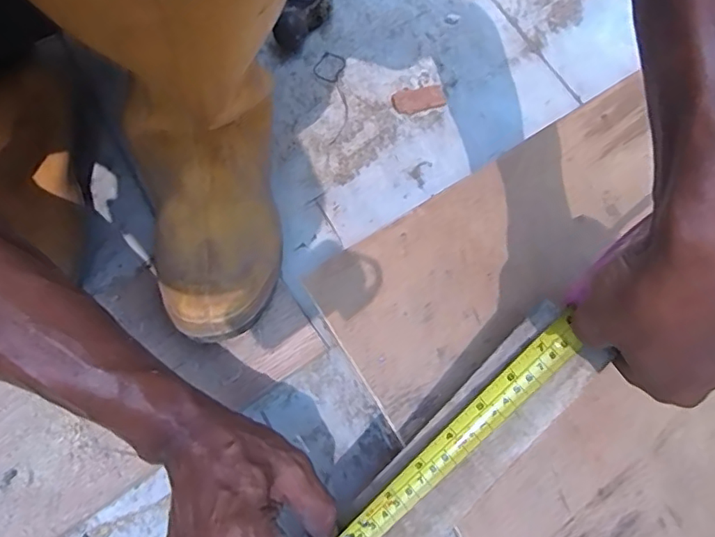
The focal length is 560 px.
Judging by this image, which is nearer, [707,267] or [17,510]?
[707,267]

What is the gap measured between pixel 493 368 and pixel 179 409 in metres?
0.188

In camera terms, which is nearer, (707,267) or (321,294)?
(707,267)

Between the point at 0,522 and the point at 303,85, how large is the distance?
1.500 feet

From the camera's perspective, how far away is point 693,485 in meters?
0.365

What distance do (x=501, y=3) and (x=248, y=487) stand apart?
0.528m

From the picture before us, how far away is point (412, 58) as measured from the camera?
22.37 inches

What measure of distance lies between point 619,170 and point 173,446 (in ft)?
1.243

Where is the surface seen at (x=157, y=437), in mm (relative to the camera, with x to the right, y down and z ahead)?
(-113, 96, 316)

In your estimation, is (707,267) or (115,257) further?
(115,257)

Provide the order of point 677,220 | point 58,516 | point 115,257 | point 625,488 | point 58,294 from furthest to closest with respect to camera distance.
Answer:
point 115,257
point 58,516
point 625,488
point 58,294
point 677,220

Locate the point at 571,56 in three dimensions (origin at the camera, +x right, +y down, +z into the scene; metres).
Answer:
(0.212, -0.210, 0.561)

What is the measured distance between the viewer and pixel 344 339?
410 mm

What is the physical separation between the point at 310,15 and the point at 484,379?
39.7cm

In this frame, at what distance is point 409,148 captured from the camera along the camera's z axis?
1.752 feet

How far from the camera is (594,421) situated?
1.251 feet

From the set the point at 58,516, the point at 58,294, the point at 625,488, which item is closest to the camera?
the point at 58,294

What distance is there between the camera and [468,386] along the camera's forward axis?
346 millimetres

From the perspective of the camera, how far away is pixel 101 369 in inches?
12.09

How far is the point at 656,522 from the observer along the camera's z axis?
1.186 ft

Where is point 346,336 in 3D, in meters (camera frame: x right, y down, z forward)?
(-0.008, 0.050, 0.411)

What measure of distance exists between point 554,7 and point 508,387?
0.431m

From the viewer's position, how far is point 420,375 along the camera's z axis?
398mm
